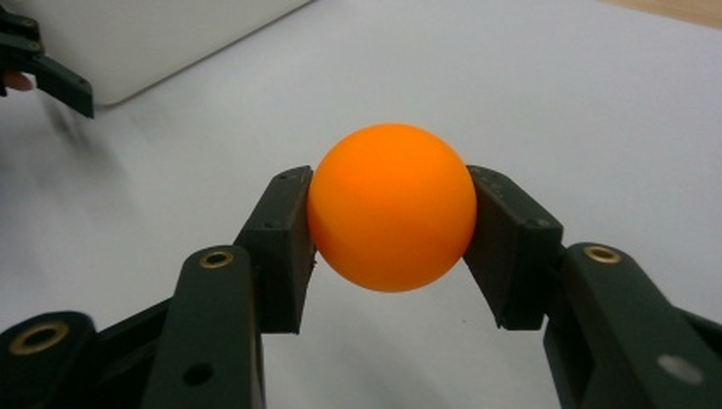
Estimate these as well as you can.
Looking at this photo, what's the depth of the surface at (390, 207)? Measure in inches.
Estimated at 2.9 inches.
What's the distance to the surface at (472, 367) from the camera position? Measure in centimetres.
Looks like 15.4 centimetres.
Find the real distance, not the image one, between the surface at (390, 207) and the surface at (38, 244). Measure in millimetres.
About 262 millimetres, straight-line.
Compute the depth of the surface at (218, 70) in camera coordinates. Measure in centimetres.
33.3 centimetres.
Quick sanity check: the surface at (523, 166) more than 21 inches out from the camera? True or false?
false
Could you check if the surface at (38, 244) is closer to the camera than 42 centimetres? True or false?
true
